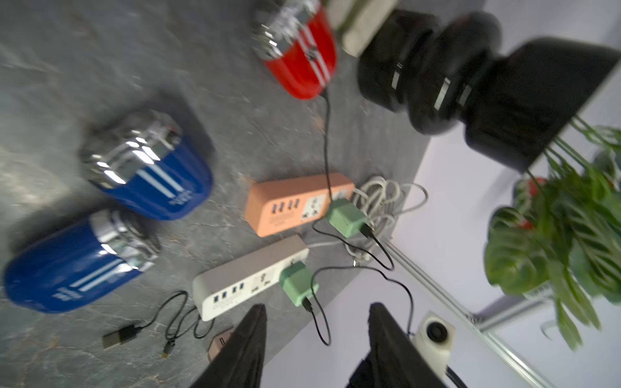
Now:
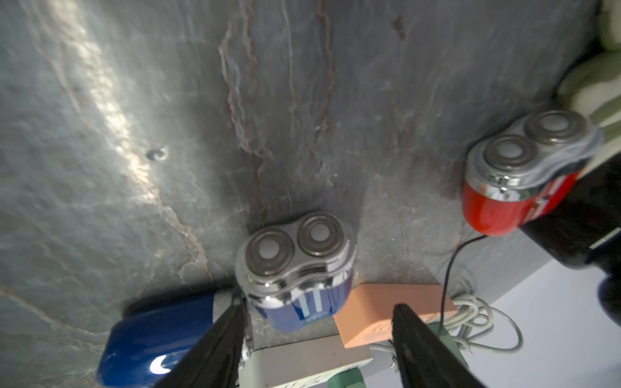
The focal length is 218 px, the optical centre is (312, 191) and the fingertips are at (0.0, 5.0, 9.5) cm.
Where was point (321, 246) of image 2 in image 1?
[134, 128]
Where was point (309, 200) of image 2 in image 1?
[128, 106]
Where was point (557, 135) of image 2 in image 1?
out of view
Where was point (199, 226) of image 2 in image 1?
[32, 152]
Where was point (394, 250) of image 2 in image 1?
[260, 144]
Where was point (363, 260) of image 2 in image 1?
[236, 159]
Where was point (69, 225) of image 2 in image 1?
out of view
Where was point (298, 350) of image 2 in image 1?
[237, 263]
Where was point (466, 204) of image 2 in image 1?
[277, 78]
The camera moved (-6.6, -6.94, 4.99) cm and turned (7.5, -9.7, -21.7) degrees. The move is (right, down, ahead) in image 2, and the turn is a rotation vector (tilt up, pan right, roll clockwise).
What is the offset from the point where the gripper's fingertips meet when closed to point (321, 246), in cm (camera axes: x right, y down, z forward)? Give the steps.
In image 1: (134, 128)
Lens distortion: small
Corrected for the turn = (134, 128) rotated by (-7.5, 9.7, 21.7) degrees = (218, 116)
Parallax in y = 116 - 246 = -130 px
Pixels from centre = 116 - 191 = -75 px
Depth = (focal length × move down - pixels from centre × move ahead) / parallax = (218 × (-6.94) - (-75) × 4.99) / (-130) = (-1512.92 - (-374.25)) / (-130) = -1138.67 / (-130) = 8.8 cm
Right of the camera = (x - centre x) × depth / focal length = (321 - 312) × 8.8 / 218 = 0.4 cm
Down from the camera = (y - centre y) × depth / focal length = (246 - 191) × 8.8 / 218 = 2.2 cm
Offset = (right, down, depth) - fingertips = (0.4, 2.2, 8.8) - (0.0, 5.0, 9.5) = (0.4, -2.8, -0.7) cm
Between the fingers? no
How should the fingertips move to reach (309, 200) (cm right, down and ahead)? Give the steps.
In image 1: (128, 106)
Lens distortion: small
Corrected for the turn = (128, 106) rotated by (-7.5, 9.7, 21.7) degrees = (222, 98)
Parallax in y = 98 - 200 = -102 px
Pixels from centre = 98 - 191 = -93 px
Depth = (focal length × move down - pixels from centre × move ahead) / parallax = (218 × (-6.94) - (-93) × 4.99) / (-102) = (-1512.92 - (-464.07)) / (-102) = -1048.85 / (-102) = 10.3 cm
Right of the camera = (x - centre x) × depth / focal length = (309 - 312) × 10.3 / 218 = -0.1 cm
Down from the camera = (y - centre y) × depth / focal length = (200 - 191) × 10.3 / 218 = 0.4 cm
Offset = (right, down, depth) - fingertips = (-0.1, 0.4, 10.3) - (0.0, 5.0, 9.5) = (-0.1, -4.6, 0.8) cm
Between the fingers? no
